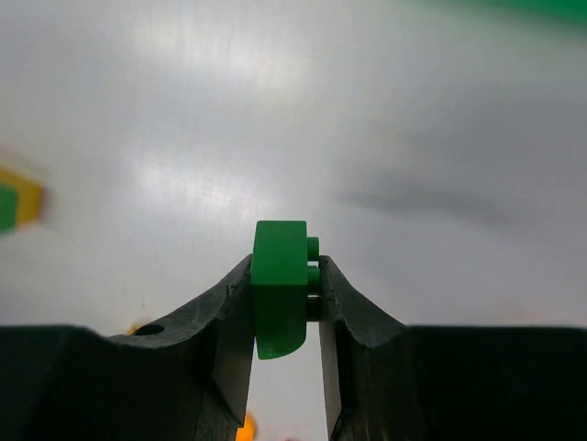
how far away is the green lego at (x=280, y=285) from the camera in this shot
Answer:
About 121 mm.
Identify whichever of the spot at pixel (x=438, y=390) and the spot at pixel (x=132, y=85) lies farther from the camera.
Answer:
The spot at pixel (x=132, y=85).
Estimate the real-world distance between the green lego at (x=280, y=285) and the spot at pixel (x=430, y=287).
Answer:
About 152 mm.
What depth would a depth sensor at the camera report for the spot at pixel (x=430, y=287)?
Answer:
About 239 mm.
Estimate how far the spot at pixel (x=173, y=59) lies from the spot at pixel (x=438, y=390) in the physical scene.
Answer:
About 230 mm.
